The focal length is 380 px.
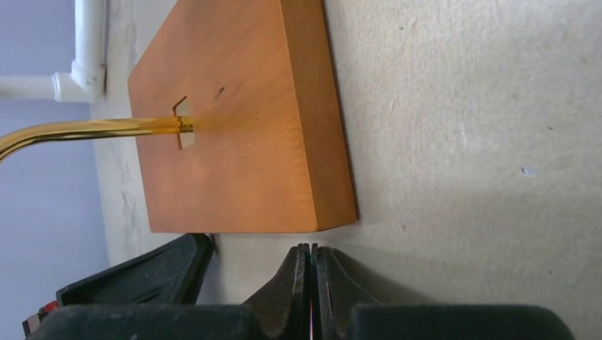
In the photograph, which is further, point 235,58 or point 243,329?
point 235,58

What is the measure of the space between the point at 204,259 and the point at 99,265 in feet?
1.593

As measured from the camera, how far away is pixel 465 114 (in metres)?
0.099

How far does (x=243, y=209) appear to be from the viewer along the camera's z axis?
161 millimetres

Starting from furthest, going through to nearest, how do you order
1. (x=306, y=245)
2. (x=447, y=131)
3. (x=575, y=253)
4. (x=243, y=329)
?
(x=306, y=245), (x=447, y=131), (x=575, y=253), (x=243, y=329)

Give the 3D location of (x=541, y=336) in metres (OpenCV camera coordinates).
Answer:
(0.020, 0.014, 0.031)

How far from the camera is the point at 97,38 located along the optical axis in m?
0.421

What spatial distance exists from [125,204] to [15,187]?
0.777 feet

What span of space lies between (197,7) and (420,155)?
5.02 inches

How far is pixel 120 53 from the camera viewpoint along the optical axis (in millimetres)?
394

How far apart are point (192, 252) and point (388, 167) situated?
0.503ft

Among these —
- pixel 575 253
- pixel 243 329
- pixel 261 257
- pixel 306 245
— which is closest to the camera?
pixel 243 329

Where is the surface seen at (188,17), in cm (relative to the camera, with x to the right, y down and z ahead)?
(-5.4, -7.4, 18.9)

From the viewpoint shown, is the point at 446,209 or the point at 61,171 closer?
the point at 446,209

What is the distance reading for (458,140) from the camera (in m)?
0.102

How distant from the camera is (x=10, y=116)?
561 mm

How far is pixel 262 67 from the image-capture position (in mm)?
137

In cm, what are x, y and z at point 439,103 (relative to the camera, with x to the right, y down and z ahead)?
(3.9, -1.9, 10.5)

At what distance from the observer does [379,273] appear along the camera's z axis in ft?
0.425

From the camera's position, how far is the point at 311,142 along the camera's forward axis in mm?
125

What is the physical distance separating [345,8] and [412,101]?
0.145 feet

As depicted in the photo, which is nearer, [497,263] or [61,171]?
[497,263]

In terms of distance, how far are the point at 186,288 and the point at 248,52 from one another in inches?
5.89
